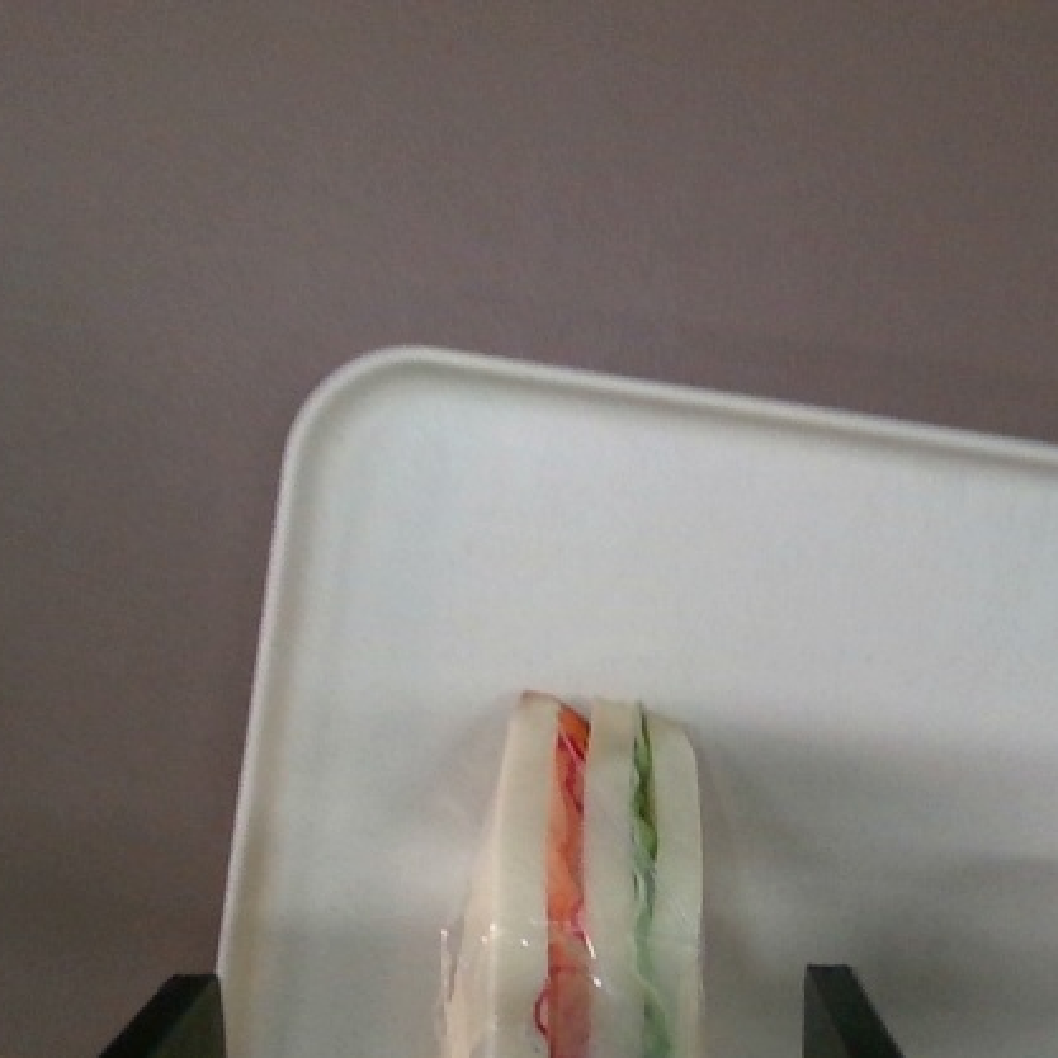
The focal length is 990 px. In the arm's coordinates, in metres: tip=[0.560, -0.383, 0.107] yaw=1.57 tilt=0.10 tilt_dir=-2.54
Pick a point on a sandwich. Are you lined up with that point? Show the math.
Sandwich: at (579, 993)
Going straight down, the gripper lands at: (532, 858)
Offset right in the picture ≈ 0.011 m
Offset up in the picture ≈ -0.023 m
Picture right, in the arm's axes = (cos(yaw), sin(yaw)) = (cos(1.57), sin(1.57)) = (0.001, 1.000)
Picture up, in the arm's axes = (-sin(yaw), cos(yaw)) = (-1.000, 0.001)
Move = offset right * picture right + offset up * picture up = 0.011 * (0.001, 1.000) + (-0.023) * (-1.000, 0.001) = (0.023, 0.011) m
Goal = tip + move = (0.560, -0.383) + (0.023, 0.011) = (0.583, -0.372) m
Distance to move = sqrt(0.023^2 + 0.011^2) = 0.025 m
Lined up (within 0.02 m)? 0.025 >= 0.02, so no
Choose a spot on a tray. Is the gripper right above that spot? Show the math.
Tray: at (904, 638)
Going straight down, the gripper lands at: (532, 858)
Offset right in the picture ≈ 0.092 m
Offset up in the picture ≈ 0.039 m
Picture right, in the arm's axes = (cos(yaw), sin(yaw)) = (cos(1.57), sin(1.57)) = (0.001, 1.000)
Picture up, in the arm's axes = (-sin(yaw), cos(yaw)) = (-1.000, 0.001)
Move = offset right * picture right + offset up * picture up = 0.092 * (0.001, 1.000) + 0.039 * (-1.000, 0.001) = (-0.039, 0.092) m
Goal = tip + move = (0.560, -0.383) + (-0.039, 0.092) = (0.521, -0.291) m
Distance to move = sqrt((-0.039)^2 + 0.092^2) = 0.100 m
Lined up (within 0.02 m)? 0.100 >= 0.02, so no
